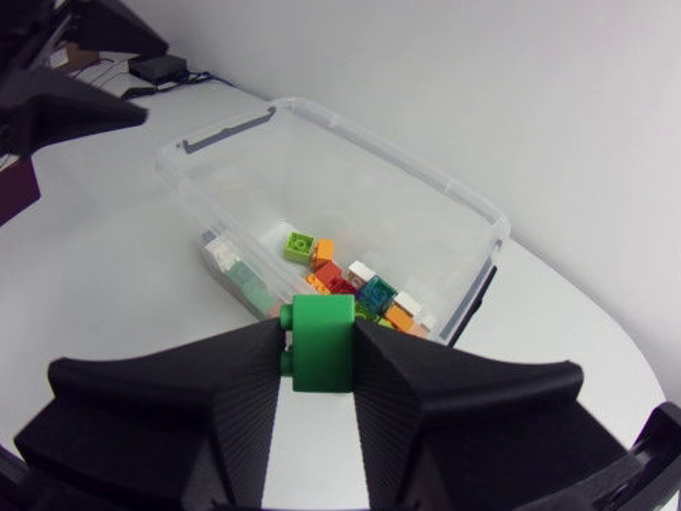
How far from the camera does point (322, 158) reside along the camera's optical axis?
0.356m

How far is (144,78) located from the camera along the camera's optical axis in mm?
759

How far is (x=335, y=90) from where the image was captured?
596mm

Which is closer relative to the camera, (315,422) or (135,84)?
(315,422)

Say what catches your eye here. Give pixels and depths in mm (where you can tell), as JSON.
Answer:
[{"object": "clear container", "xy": [397, 161]}, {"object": "green duplo brick", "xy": [322, 341], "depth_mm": 96}]

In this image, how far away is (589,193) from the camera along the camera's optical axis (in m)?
0.394

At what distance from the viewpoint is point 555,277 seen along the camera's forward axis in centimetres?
47.9

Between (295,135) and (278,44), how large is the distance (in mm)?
417

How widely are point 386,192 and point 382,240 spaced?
0.190ft

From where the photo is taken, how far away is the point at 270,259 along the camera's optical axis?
192mm

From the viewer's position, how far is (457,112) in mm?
475

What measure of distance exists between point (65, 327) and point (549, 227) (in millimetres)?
740

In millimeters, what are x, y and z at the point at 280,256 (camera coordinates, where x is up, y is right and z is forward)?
(-1, -78, 415)

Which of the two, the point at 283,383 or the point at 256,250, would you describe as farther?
the point at 283,383

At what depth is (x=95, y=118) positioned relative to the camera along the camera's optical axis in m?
0.126

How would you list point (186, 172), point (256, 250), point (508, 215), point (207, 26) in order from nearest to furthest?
point (256, 250) < point (186, 172) < point (508, 215) < point (207, 26)

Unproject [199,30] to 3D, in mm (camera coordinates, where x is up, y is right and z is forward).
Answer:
(664, -409, 716)

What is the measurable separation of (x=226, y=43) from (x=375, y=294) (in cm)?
77.2
